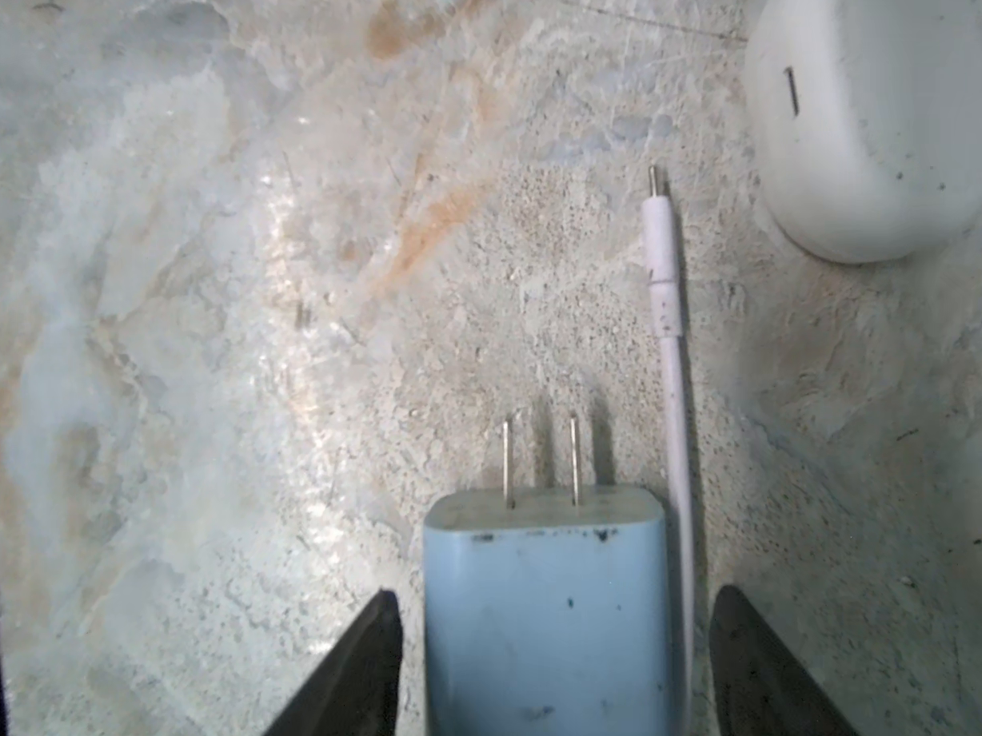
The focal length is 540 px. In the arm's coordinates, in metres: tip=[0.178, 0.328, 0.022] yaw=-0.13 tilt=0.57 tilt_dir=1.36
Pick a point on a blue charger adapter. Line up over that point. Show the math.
Blue charger adapter: pixel (543, 666)
Where the gripper would land: (547, 618)
Gap right in the picture ≈ -0.001 m
Gap up in the picture ≈ -0.005 m
Picture right, in the arm's axes = (cos(yaw), sin(yaw)) = (cos(-0.13), sin(-0.13)) = (0.992, -0.130)
Picture up, in the arm's axes = (-sin(yaw), cos(yaw)) = (0.130, 0.992)
Move = gap right * picture right + gap up * picture up = -0.001 * (0.992, -0.130) + (-0.005) * (0.130, 0.992) = (-0.002, -0.005) m
Goal = tip + move = (0.178, 0.328) + (-0.002, -0.005) = (0.176, 0.323) m
Length of the move = sqrt((-0.002)^2 + (-0.005)^2) = 0.005 m
Lined up before moving (within 0.02 m)? 0.005 < 0.02, so yes
